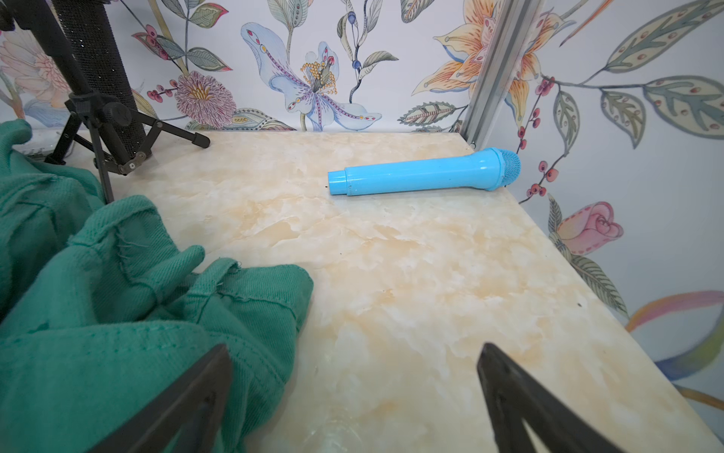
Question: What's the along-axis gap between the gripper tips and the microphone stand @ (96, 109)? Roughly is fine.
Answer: 20 cm

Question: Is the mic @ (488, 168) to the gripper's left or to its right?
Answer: right

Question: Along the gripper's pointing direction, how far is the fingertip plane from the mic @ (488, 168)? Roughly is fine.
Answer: 23 cm

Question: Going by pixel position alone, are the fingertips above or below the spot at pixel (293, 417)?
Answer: above

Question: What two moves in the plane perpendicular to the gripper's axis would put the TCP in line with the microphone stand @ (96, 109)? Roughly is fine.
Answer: left: 25 cm and up: 7 cm

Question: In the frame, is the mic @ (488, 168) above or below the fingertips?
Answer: above

